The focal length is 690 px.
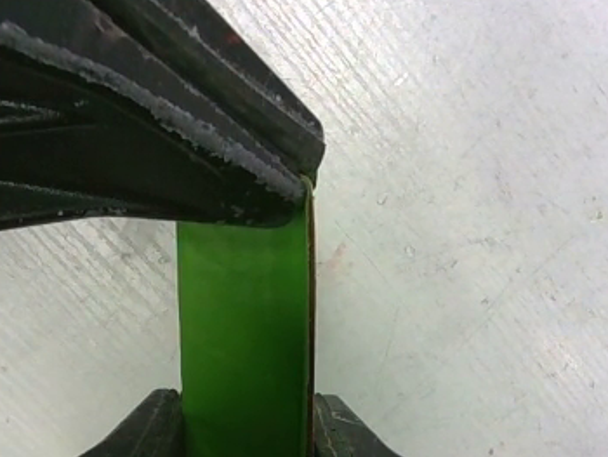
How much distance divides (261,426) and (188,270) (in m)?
0.030

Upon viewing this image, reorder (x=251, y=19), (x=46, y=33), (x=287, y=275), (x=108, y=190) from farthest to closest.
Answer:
(x=251, y=19)
(x=287, y=275)
(x=108, y=190)
(x=46, y=33)

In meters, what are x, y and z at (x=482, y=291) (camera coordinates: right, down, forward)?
(0.052, 0.019, 0.206)

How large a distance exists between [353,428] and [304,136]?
0.050m

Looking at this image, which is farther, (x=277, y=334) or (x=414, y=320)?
(x=414, y=320)

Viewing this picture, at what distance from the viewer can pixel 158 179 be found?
3.52 inches

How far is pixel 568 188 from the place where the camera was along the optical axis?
0.204m

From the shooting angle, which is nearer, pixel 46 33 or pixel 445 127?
pixel 46 33

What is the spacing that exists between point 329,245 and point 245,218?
10.3 cm

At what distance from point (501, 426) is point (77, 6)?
0.186 m

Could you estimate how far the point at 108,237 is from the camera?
0.643 ft

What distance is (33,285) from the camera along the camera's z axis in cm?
19.6

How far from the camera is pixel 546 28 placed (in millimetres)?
199

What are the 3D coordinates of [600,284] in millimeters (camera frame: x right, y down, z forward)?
(87, 17, 208)

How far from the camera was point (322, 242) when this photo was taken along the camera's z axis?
0.201 meters

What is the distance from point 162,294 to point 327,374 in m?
0.055

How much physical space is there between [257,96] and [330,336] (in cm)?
12.7

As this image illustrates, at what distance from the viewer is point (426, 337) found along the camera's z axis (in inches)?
8.12

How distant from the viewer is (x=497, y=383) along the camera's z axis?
209 mm

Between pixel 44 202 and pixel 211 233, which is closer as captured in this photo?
pixel 44 202

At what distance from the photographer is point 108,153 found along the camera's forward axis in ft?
0.274

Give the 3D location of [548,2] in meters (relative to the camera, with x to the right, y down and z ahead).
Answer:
(0.066, -0.061, 0.198)

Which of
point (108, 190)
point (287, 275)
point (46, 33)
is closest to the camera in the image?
point (46, 33)
